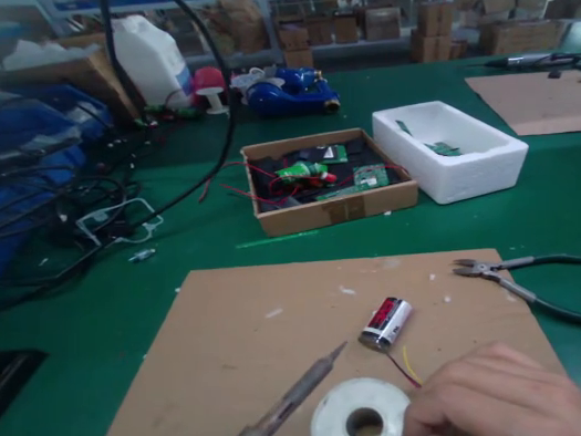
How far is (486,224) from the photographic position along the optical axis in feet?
1.165

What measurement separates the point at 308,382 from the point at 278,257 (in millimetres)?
244

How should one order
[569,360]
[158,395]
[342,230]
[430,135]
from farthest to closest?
[430,135]
[342,230]
[158,395]
[569,360]

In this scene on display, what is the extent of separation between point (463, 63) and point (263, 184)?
2.628ft

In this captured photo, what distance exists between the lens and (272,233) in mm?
405

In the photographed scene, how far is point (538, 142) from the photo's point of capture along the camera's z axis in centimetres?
48.4

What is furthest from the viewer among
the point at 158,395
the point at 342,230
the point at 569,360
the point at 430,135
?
the point at 430,135

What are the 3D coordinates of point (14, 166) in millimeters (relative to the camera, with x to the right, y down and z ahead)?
(-331, -85, 510)

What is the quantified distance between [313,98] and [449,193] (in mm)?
457

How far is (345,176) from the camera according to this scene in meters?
0.455

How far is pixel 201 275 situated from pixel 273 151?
0.862 feet

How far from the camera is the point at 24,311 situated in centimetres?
40.2

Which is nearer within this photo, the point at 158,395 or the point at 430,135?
the point at 158,395

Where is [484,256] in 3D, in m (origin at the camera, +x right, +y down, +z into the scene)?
(0.193, 0.051, 0.313)

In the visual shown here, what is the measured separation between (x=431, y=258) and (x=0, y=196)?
501mm

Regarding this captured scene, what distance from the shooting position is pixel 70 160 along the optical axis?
641mm

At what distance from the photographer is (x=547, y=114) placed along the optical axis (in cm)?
55.2

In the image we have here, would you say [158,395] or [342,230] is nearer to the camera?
[158,395]

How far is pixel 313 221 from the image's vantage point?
0.398 m

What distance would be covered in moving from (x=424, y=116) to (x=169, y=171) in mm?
438

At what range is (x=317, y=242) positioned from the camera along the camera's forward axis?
39.5 cm

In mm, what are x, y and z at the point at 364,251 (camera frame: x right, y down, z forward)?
(80, 49, 364)
